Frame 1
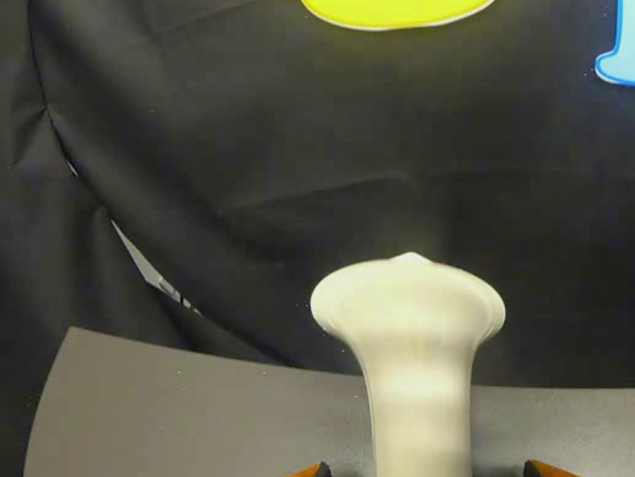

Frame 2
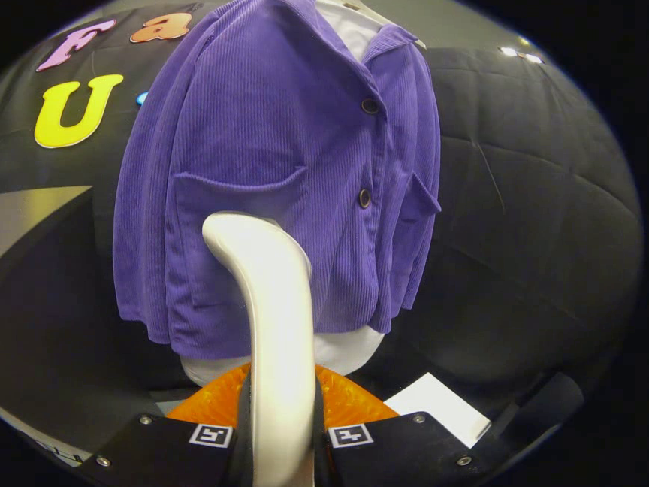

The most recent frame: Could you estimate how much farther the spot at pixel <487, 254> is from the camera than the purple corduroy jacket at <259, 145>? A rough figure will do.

16 inches

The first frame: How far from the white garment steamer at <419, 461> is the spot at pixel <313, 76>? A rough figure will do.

21 inches

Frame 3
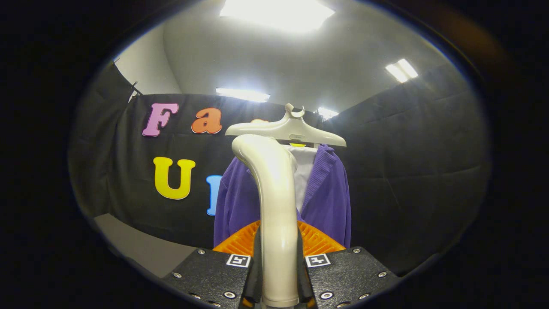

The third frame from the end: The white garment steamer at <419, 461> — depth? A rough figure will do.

5 inches

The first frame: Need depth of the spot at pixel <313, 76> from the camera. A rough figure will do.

20 inches

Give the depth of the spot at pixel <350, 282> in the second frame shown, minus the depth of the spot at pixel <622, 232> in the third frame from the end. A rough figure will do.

-10 inches

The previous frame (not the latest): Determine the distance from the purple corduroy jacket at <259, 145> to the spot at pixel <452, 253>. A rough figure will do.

27 inches

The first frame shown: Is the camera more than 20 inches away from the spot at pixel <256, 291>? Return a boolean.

true

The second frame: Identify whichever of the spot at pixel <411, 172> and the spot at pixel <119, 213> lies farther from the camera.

the spot at pixel <411, 172>

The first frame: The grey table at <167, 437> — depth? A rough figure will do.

8 inches

